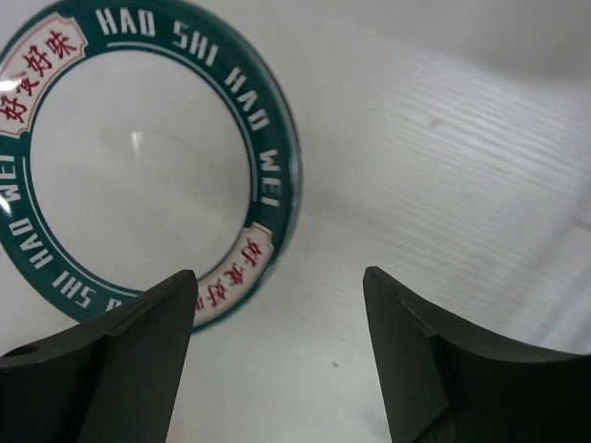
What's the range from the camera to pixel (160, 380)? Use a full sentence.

Pixel (160, 380) appears at a camera distance of 4.2 inches.

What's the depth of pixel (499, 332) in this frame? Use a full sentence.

Seen from the camera, pixel (499, 332) lies at a depth of 8.3 inches.

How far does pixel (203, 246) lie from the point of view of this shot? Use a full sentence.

Pixel (203, 246) appears at a camera distance of 8.9 inches.

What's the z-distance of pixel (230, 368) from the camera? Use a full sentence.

Pixel (230, 368) is at a depth of 9.6 inches.

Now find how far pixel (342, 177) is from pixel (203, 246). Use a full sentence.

As the crow flies, pixel (203, 246) to pixel (342, 177) is 3.6 inches.

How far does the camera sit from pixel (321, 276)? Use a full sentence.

The scene depth at pixel (321, 276) is 8.7 inches.

